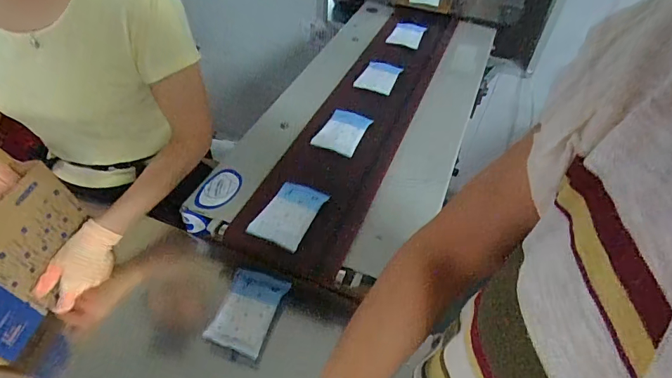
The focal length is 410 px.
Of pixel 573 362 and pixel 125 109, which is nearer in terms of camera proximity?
pixel 573 362

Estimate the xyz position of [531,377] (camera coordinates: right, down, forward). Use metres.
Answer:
(0.110, 0.106, 0.234)

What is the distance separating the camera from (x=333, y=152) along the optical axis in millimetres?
819

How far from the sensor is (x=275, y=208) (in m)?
0.693

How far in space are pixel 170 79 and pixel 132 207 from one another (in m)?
0.284

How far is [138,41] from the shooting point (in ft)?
2.105

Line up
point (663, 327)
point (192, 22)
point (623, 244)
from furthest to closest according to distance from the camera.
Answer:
point (192, 22), point (623, 244), point (663, 327)

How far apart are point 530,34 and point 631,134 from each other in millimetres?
1303

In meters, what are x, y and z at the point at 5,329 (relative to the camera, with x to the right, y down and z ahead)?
(-0.612, 0.260, 0.768)

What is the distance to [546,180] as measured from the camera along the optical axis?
267 mm

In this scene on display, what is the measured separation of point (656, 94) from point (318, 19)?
1.300 m

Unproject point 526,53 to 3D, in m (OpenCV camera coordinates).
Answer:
(0.649, -0.462, 1.407)

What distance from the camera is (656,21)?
0.731 ft

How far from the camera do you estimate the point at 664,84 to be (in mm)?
209

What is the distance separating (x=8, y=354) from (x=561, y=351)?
939mm

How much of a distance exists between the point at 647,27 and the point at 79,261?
0.924 meters

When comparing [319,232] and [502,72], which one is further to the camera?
[502,72]

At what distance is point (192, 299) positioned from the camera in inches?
40.41

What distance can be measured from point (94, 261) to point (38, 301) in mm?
121

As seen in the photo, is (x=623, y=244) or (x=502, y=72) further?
(x=502, y=72)

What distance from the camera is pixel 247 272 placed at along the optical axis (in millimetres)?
711

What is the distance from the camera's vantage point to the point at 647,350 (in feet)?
0.614

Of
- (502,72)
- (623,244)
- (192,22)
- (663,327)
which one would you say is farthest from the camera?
(192,22)
